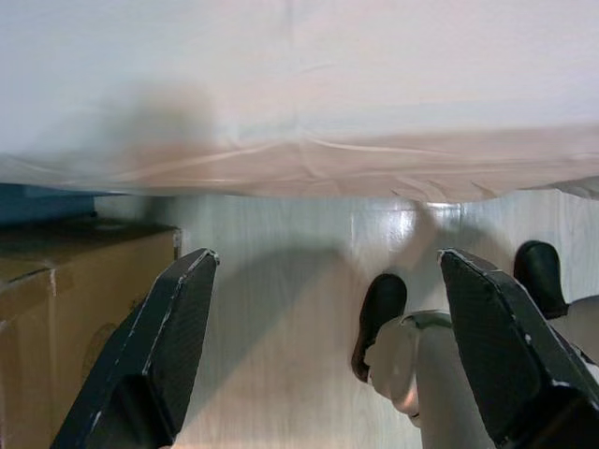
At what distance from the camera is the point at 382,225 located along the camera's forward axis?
26.02 inches

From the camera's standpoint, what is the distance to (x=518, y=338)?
7.4 cm

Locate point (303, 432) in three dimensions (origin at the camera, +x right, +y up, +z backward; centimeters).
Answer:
(0.3, -37.8, -68.3)

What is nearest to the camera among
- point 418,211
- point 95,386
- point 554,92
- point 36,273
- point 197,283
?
point 95,386

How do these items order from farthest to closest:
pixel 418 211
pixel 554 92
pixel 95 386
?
pixel 418 211, pixel 554 92, pixel 95 386

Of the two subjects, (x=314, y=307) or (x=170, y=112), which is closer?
(x=170, y=112)

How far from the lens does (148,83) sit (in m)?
0.26

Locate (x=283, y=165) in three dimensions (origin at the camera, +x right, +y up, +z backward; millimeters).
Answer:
(-14, 43, -279)

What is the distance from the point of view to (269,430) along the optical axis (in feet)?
2.26

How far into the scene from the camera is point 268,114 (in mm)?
249

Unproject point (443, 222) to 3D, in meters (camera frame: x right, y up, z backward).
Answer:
(0.242, 0.002, -0.652)

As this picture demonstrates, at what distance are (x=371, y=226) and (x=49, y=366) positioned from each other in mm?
490

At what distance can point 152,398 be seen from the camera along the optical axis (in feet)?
0.23

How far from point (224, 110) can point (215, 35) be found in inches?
1.93

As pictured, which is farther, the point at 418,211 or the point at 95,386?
the point at 418,211

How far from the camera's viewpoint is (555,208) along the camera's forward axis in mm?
632

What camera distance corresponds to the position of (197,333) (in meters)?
0.09

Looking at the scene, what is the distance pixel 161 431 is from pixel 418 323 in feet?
1.04

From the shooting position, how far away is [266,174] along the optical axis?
0.961 feet

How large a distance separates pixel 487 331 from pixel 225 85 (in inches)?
8.80

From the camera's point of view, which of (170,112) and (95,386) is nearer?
(95,386)

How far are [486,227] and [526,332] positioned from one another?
63.3 centimetres

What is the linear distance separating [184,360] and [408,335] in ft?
1.02
